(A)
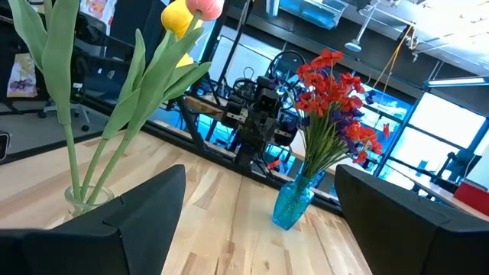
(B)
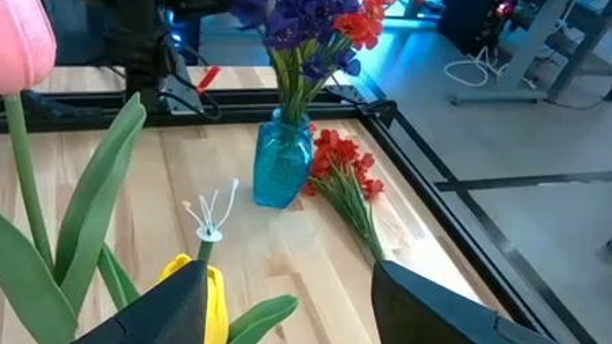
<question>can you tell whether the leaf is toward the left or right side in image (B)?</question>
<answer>left</answer>
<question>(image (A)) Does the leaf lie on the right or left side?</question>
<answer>left</answer>
